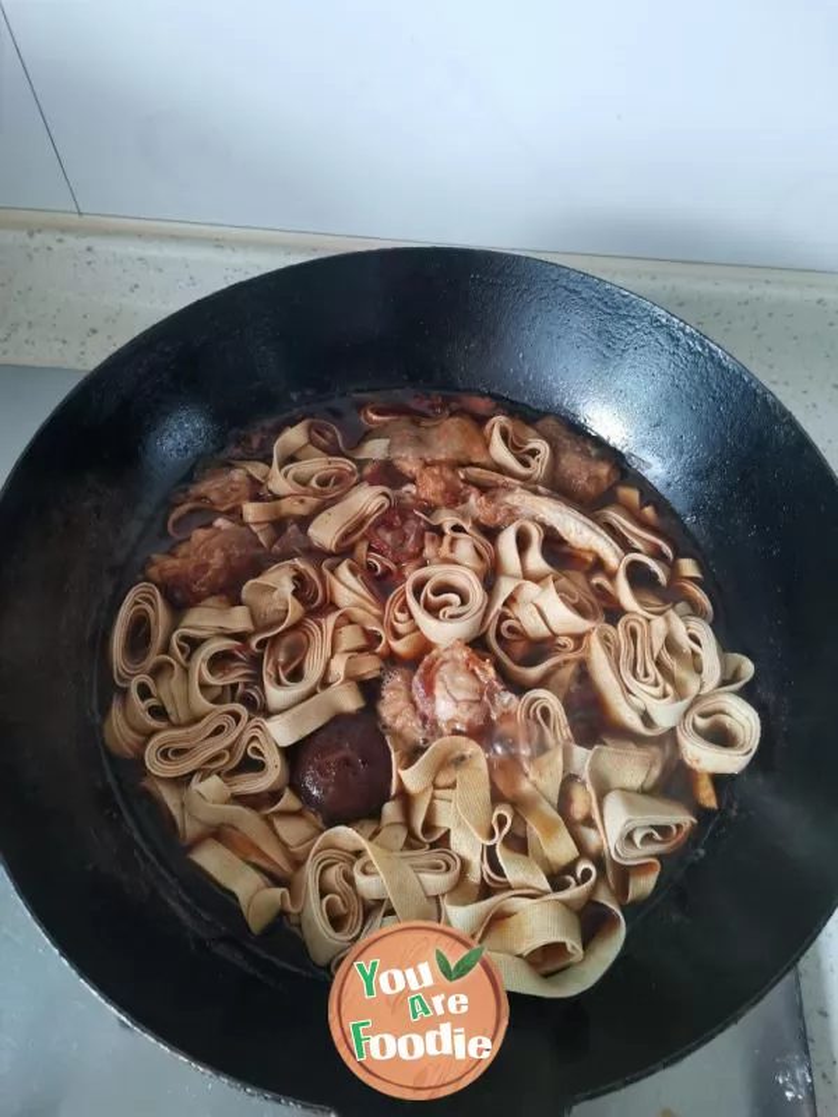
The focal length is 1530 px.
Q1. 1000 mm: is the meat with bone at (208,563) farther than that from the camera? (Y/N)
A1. N

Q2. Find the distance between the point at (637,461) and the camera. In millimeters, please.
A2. 703

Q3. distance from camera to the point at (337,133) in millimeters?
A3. 688

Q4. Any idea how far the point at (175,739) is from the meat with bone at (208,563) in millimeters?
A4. 82

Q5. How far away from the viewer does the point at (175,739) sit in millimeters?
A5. 614

